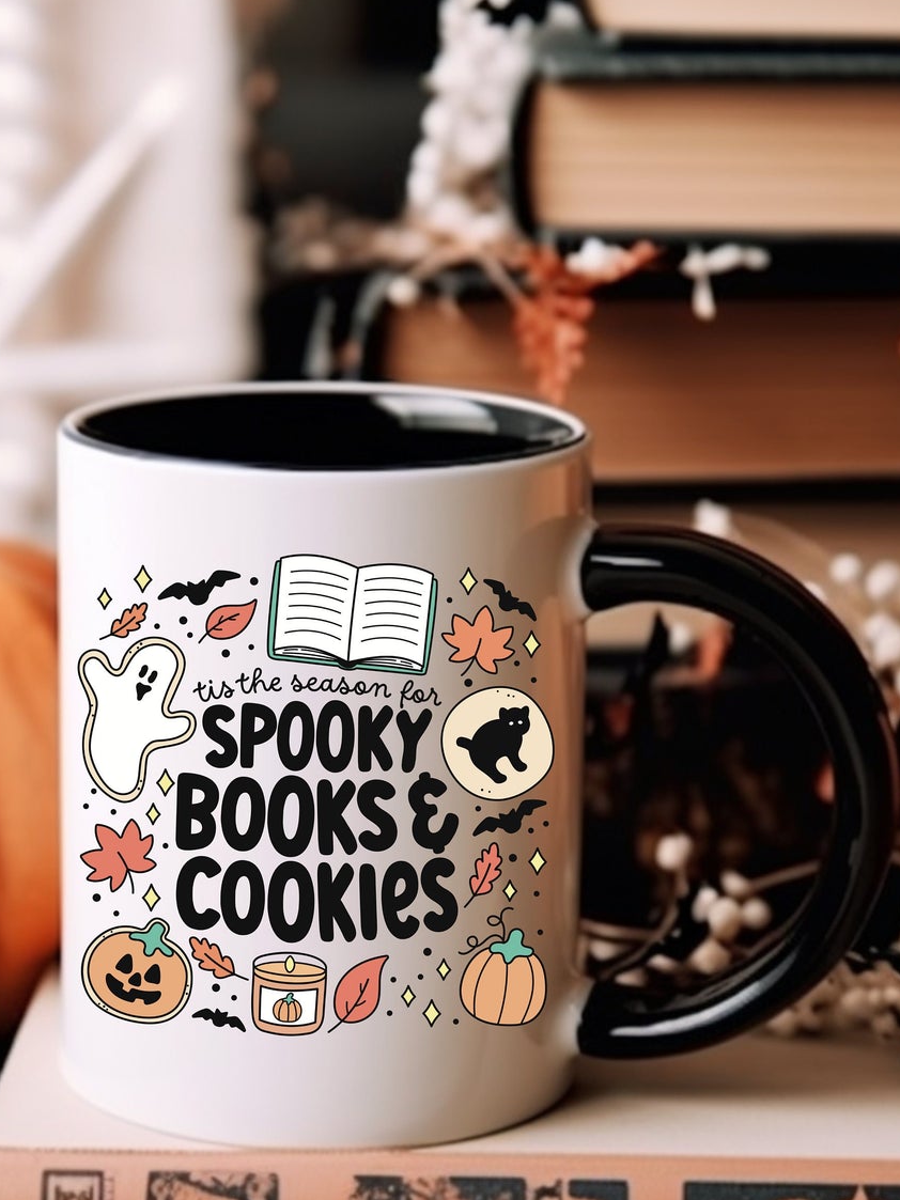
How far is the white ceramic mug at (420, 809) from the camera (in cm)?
45.7
